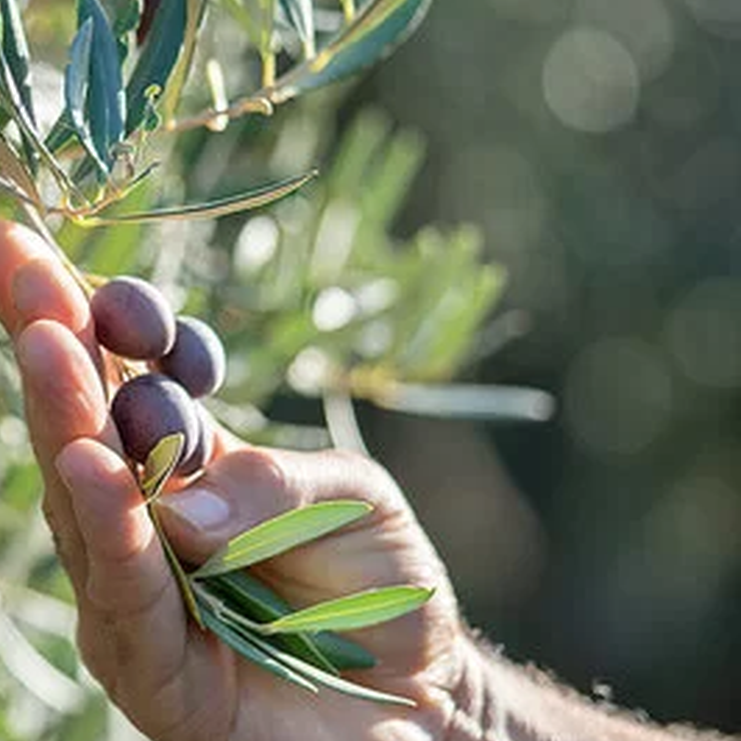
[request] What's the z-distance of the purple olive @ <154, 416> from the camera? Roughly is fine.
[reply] Approx. 64 cm
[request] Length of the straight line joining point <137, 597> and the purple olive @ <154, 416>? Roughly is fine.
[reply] Approx. 4 cm
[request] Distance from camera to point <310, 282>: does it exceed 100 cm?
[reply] No
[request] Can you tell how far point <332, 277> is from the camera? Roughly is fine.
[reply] Approx. 88 cm
